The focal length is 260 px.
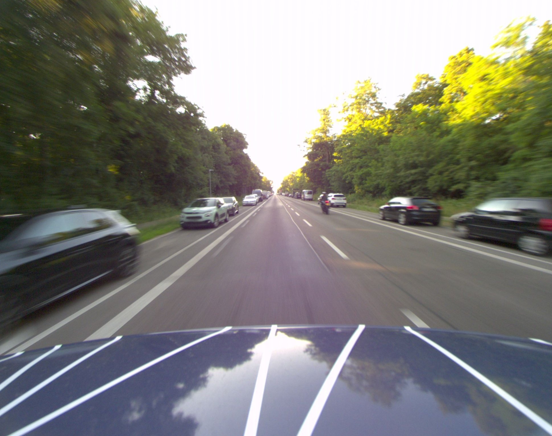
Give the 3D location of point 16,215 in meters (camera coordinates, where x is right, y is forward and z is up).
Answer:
(-10.12, 10.04, 0.11)

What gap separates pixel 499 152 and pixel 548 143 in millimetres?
10934

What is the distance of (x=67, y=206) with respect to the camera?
12.0m

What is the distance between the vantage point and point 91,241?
15.2ft

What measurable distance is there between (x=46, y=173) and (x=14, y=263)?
1309cm

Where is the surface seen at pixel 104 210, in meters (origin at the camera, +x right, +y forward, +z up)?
(-9.82, 14.76, 0.47)

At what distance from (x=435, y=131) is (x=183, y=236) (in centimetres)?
2899

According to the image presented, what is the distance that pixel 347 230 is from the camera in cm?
1174

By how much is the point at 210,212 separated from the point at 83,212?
21.9 ft

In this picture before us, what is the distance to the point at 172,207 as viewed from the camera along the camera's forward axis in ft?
82.1

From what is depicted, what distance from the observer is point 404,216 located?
40.6 ft

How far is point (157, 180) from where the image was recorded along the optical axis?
1002 inches

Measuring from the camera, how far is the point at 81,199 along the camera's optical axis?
12982 millimetres

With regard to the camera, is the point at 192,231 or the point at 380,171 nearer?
the point at 192,231

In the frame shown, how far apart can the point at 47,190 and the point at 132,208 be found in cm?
631

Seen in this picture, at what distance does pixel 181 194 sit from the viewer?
26.0m

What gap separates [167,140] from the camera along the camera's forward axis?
1614 cm

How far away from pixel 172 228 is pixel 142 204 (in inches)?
365

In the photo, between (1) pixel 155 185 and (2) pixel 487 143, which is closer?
(2) pixel 487 143

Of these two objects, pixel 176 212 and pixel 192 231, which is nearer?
pixel 192 231

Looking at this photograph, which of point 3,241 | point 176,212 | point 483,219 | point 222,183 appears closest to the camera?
point 3,241

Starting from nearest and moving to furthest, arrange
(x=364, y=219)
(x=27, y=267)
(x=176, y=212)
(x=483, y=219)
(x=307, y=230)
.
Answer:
(x=27, y=267), (x=483, y=219), (x=307, y=230), (x=364, y=219), (x=176, y=212)

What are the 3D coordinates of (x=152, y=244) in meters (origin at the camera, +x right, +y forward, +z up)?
(-4.51, 9.51, -0.94)
